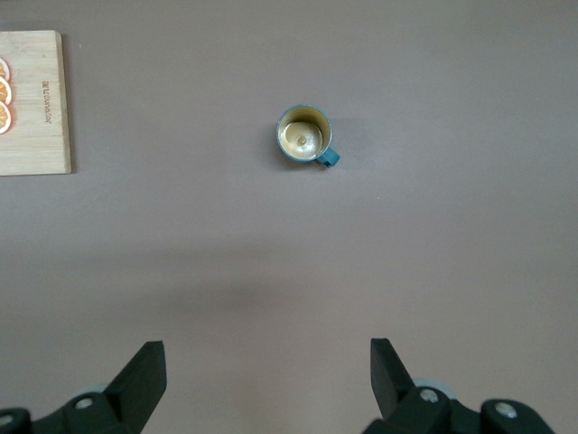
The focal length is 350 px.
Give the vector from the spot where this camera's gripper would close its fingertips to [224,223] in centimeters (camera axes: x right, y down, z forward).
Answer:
(-10.7, -5.0, 45.2)

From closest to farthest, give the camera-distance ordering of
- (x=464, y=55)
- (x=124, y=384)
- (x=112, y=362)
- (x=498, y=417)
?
(x=498, y=417)
(x=124, y=384)
(x=464, y=55)
(x=112, y=362)

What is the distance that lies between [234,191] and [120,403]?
1.679 ft

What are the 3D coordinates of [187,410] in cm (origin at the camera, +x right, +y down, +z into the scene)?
(-19.2, 35.4, 64.1)

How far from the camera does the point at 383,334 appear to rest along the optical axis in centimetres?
62.3

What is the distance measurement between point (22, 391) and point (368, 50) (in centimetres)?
87.5

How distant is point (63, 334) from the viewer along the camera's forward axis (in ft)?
2.076

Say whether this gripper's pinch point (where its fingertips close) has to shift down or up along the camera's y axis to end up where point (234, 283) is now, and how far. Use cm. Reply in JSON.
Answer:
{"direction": "down", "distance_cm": 5.6}

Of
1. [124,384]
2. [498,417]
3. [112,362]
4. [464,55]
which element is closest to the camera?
[498,417]

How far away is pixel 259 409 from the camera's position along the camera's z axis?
639mm

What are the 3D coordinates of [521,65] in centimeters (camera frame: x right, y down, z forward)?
(39.3, -26.1, 59.1)

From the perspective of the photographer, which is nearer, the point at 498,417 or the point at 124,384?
the point at 498,417

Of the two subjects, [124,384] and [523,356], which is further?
[523,356]

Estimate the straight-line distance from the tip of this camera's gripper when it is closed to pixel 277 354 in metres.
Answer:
0.501

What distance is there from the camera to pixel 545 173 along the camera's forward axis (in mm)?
602

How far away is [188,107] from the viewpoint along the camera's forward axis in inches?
23.75

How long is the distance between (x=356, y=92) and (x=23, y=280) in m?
0.682

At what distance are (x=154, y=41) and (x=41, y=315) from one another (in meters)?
0.530

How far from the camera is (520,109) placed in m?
0.596

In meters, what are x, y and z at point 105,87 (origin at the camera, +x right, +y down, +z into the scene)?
(-0.323, -0.228, 0.602)

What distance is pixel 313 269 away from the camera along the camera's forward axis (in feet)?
2.028

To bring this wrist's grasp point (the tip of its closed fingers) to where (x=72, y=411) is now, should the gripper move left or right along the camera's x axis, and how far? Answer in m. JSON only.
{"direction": "left", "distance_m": 0.052}

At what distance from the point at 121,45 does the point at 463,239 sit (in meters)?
0.684

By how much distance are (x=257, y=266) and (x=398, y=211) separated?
10.45 inches

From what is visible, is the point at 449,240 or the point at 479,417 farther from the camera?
the point at 449,240

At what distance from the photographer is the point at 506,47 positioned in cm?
58.9

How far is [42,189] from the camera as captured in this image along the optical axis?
0.615 m
